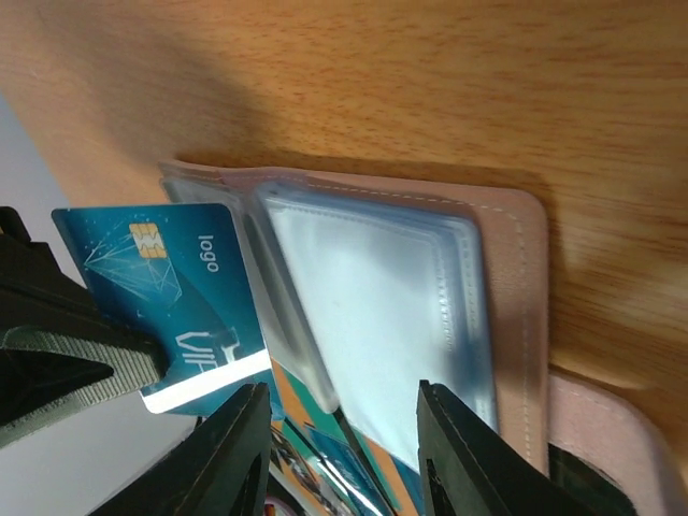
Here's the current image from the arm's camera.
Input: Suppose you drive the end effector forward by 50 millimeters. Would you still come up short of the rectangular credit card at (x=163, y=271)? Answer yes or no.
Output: no
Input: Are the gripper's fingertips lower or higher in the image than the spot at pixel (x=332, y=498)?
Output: In the image, the gripper's fingertips appear higher than the spot at pixel (x=332, y=498).
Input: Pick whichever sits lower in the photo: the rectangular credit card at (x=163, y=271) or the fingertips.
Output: The fingertips are lower in the photo.
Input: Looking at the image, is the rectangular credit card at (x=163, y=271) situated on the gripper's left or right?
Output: Left, no doubt.
